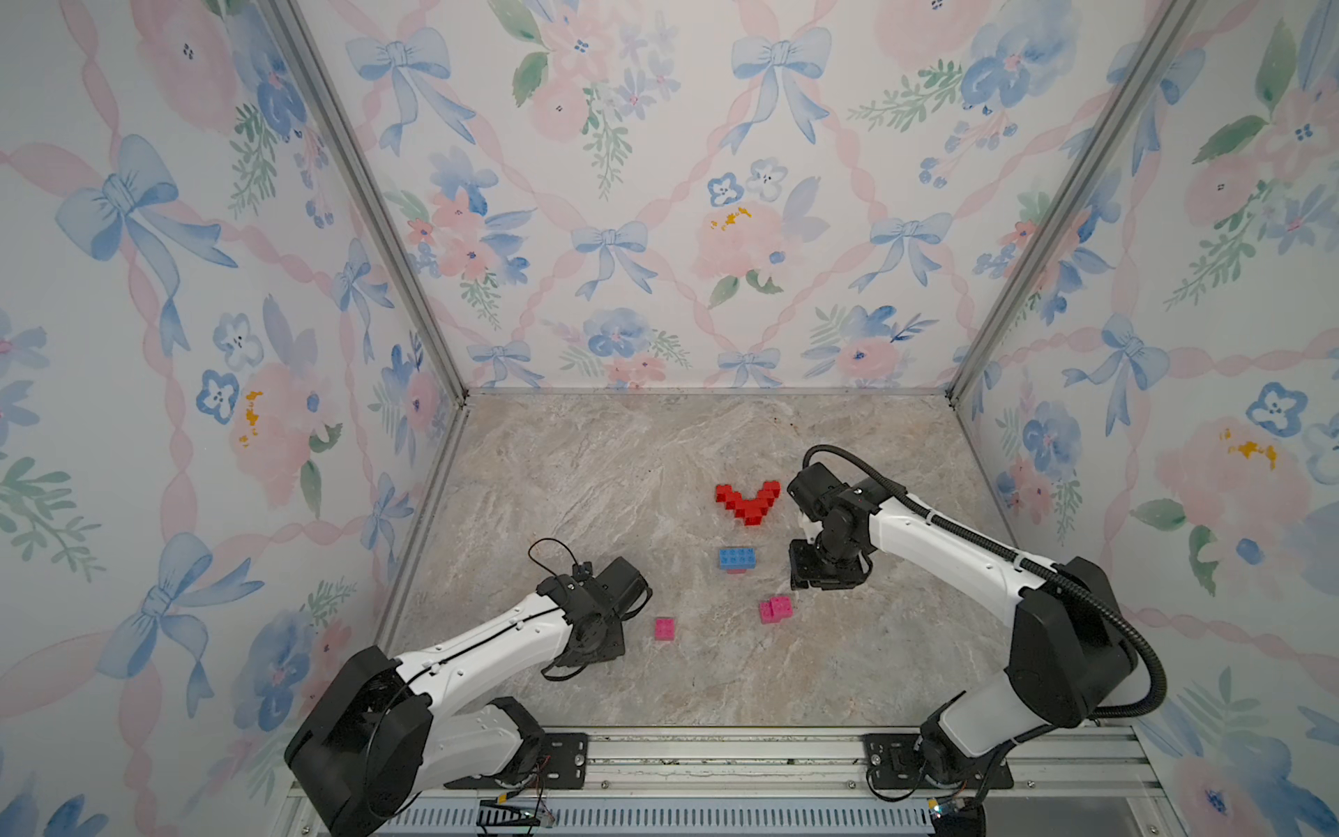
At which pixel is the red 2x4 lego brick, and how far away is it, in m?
(745, 507), 1.009 m
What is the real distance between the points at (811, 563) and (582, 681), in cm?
40.9
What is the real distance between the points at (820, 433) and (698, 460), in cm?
28.4
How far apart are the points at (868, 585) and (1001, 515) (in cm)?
37.0
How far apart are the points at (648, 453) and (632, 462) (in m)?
0.044
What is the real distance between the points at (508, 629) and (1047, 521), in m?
0.967
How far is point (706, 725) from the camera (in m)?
0.792
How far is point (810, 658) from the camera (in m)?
0.853
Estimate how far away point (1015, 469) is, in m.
1.064
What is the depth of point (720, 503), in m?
1.035
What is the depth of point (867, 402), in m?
1.219
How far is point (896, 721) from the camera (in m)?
0.798
